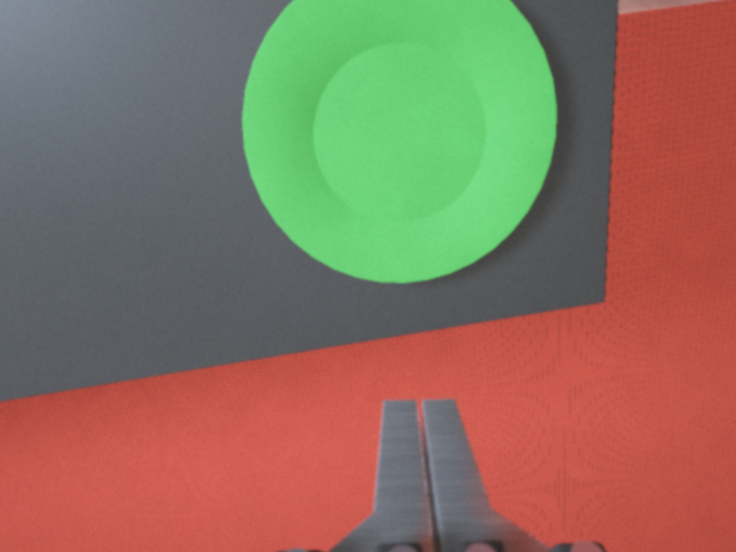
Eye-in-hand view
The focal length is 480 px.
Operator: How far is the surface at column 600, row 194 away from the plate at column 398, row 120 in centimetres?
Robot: 16.3
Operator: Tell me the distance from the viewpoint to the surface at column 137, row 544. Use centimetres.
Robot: 151.3
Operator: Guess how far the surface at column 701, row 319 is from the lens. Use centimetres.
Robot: 117.8
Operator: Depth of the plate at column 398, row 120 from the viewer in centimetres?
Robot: 32.8
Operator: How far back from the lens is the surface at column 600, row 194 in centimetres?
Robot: 35.4
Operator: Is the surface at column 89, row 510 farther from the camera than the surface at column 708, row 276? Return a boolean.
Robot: true
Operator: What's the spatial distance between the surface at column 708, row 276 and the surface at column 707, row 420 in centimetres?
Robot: 48.1
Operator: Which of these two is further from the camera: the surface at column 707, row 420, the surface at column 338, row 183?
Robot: surface at column 707, row 420
